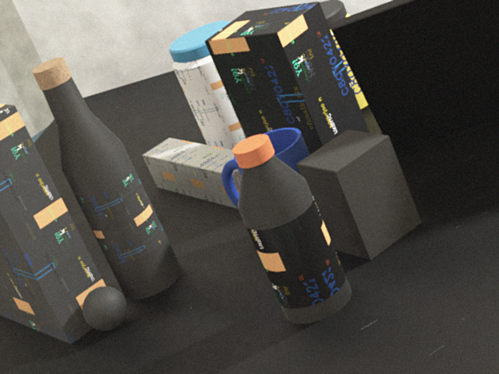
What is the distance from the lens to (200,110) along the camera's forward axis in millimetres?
1317

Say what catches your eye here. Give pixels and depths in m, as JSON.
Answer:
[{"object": "ball", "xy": [104, 308], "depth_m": 1.081}, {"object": "box", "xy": [360, 192], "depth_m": 1.015}]

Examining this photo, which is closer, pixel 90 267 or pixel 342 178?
pixel 342 178

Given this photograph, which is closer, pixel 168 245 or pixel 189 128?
pixel 168 245

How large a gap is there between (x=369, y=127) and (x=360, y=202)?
28.9 cm

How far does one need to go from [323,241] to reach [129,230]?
22.1 centimetres

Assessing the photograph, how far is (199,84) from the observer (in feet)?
4.258

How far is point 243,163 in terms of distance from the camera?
93.9 centimetres

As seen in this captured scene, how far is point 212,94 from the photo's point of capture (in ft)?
4.264

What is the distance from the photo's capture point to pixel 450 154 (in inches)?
45.52

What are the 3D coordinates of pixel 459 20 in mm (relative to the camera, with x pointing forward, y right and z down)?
(1040, 179, -141)

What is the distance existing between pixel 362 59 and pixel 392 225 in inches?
5.81

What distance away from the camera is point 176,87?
168.9cm

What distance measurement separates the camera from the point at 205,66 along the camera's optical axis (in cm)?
128.7

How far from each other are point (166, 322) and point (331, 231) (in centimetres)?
16.6

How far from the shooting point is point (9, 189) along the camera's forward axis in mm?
1058

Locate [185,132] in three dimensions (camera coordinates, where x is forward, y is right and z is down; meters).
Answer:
(1.509, -0.079, -0.068)

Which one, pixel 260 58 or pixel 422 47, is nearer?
pixel 422 47
